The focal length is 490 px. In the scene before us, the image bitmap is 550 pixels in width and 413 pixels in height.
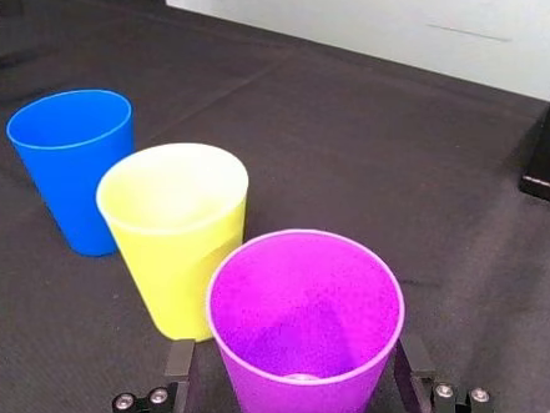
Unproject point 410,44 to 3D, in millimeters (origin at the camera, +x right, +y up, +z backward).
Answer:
(213, 255, -767)

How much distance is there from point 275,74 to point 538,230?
285 millimetres

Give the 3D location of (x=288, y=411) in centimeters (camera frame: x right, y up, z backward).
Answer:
(0.4, -6.4, -15.4)

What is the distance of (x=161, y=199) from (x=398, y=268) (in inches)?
5.50

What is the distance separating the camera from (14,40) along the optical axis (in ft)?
1.882

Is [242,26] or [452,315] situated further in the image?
[242,26]

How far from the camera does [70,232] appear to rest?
0.280m

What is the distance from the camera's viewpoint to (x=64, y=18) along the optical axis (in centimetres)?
63.4

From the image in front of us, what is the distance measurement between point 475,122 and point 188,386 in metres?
0.342

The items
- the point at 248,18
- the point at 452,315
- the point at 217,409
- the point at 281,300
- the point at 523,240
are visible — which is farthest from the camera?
the point at 248,18

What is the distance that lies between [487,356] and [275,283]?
0.124 meters

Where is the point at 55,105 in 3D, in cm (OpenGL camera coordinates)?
(-12.6, 5.8, -27.7)

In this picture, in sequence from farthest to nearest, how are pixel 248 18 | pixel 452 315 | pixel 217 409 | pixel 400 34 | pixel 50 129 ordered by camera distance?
1. pixel 248 18
2. pixel 400 34
3. pixel 50 129
4. pixel 452 315
5. pixel 217 409

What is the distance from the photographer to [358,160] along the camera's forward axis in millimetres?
369

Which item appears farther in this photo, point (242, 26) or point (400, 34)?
point (400, 34)

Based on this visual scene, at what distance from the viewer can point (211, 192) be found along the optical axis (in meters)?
0.237

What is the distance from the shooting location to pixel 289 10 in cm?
88.1

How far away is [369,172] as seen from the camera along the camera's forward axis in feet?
1.171

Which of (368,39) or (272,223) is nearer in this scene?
(272,223)

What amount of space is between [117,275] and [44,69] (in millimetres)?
330

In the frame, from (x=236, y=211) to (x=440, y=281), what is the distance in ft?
0.456

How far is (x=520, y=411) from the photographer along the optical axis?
217 mm

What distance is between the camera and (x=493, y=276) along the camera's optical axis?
0.278m
